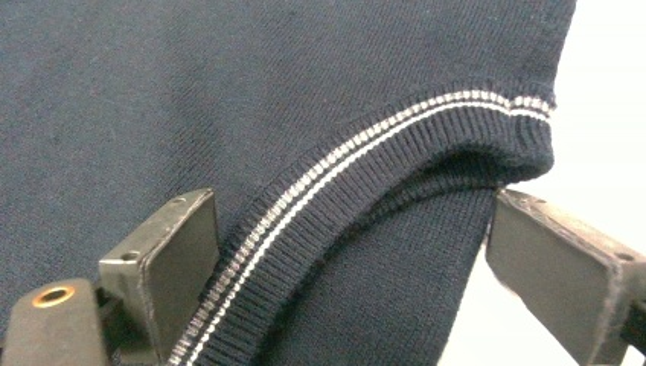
Of the spot at (156, 348) and the spot at (308, 340), the more distant from the viewpoint is the spot at (308, 340).
Depth-wise, of the spot at (165, 339) and the spot at (180, 109), the nearer is the spot at (165, 339).
The direct distance between the spot at (165, 339) and the spot at (156, 348) works out to 0.3 centimetres.
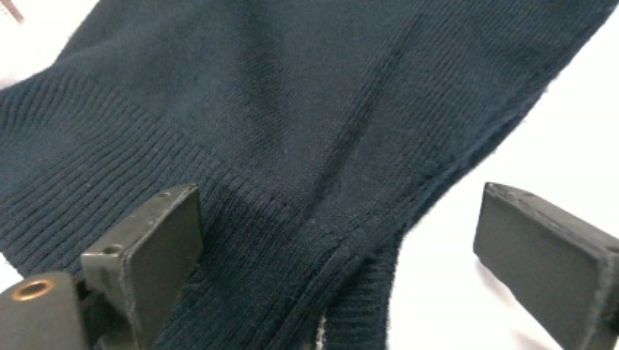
Of the spot at (281, 34) and the spot at (444, 274), the more distant from the viewpoint is the spot at (281, 34).
Depth-wise, of the spot at (589, 26) and the spot at (381, 299), the nearer is the spot at (381, 299).
The direct distance between the spot at (589, 26) and the spot at (381, 299) works out to 12.9 centimetres.
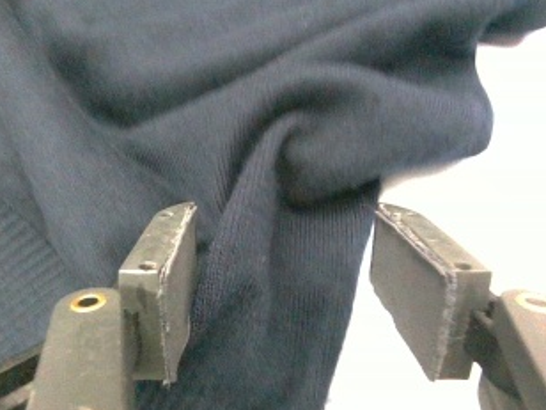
The direct distance between the spot at (470, 212) and the spot at (22, 240) works out to 19.2 centimetres.
